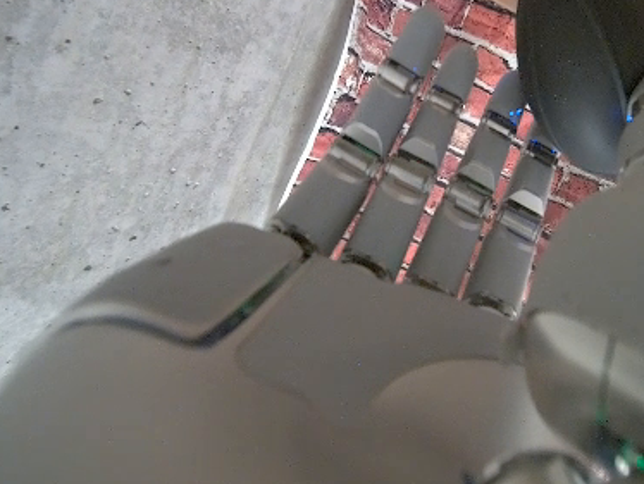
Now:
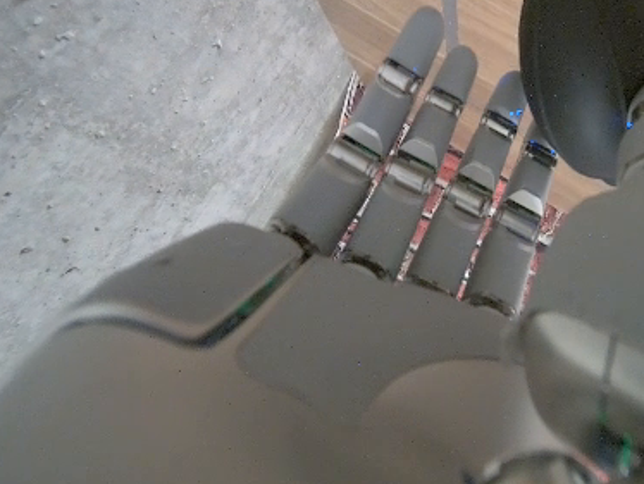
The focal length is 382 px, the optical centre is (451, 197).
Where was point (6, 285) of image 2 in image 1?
[90, 133]
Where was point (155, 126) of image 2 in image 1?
out of view
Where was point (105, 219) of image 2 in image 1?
[157, 74]
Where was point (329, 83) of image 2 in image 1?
out of view
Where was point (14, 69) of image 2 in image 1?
out of view
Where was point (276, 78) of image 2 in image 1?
out of view
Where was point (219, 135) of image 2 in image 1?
out of view
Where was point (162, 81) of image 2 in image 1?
out of view
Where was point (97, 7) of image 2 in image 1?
out of view
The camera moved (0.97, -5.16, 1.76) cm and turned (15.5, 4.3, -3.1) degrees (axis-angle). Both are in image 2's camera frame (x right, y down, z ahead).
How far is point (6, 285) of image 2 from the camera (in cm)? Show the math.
In image 1: (90, 133)
Lens distortion: small, but non-square pixels can throw off triangulation
Estimated depth ≈ 34.6 cm
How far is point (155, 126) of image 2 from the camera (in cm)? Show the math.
In image 1: out of view, so can't triangulate
Estimated depth ≈ 40.4 cm
